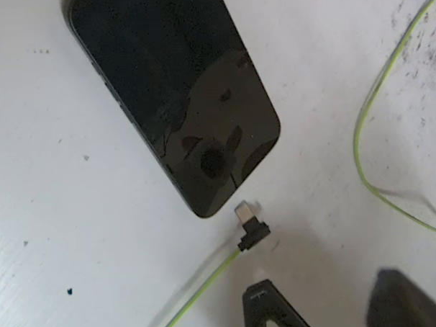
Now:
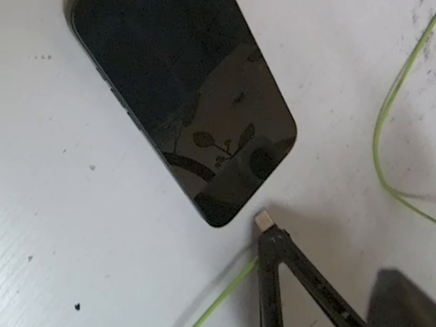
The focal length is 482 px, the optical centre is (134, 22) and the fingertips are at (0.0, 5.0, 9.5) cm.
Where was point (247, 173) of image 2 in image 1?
[232, 171]
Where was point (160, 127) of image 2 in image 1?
[151, 121]
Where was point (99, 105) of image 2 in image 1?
[94, 98]
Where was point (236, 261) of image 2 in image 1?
[220, 250]
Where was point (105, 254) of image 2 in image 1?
[96, 241]
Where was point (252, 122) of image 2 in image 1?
[238, 120]
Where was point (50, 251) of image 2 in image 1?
[44, 238]
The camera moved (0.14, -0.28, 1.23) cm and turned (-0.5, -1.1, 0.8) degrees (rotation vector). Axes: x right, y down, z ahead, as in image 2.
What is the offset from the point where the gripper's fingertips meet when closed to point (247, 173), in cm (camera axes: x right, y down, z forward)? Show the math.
In image 1: (232, 171)
Lens distortion: small, but non-square pixels can throw off triangulation
Estimated depth ≈ 25.4 cm
Right of the camera ≈ 6.0 cm
Down from the camera ≈ 7.5 cm
Offset = (right, down, depth) − fingertips = (6.0, 7.5, 25.4) − (0.0, 5.0, 9.5) = (6.0, 2.5, 15.9) cm
Between the fingers? no
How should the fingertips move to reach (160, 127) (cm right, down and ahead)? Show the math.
In image 1: (151, 121)
Lens distortion: small
Corrected for the turn = (151, 121) rotated by (0.5, 1.1, -0.8) degrees = (162, 116)
Shift in y = 116 − 127 = -11 px
Pixels from centre = 116 − 22 = 94 px
Depth = (focal length × move down − pixels from centre × move ahead) / shift = (482 × (-0.28) − 94 × 1.23) / (-11) = (-134.96 − 115.62) / (-11) = -250.58 / (-11) = 22.8 cm
Right of the camera ≈ 1.2 cm
Down from the camera ≈ 4.7 cm
Offset = (right, down, depth) − fingertips = (1.2, 4.7, 22.8) − (0.0, 5.0, 9.5) = (1.2, -0.3, 13.3) cm
Between the fingers? no
